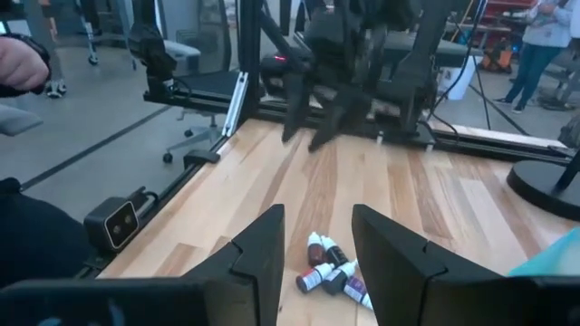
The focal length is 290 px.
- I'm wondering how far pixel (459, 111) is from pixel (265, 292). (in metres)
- roughly 3.76 m
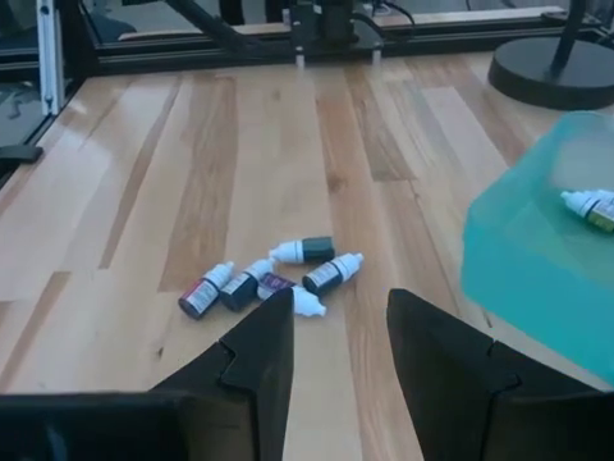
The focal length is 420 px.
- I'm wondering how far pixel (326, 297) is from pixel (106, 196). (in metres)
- roughly 0.24 m
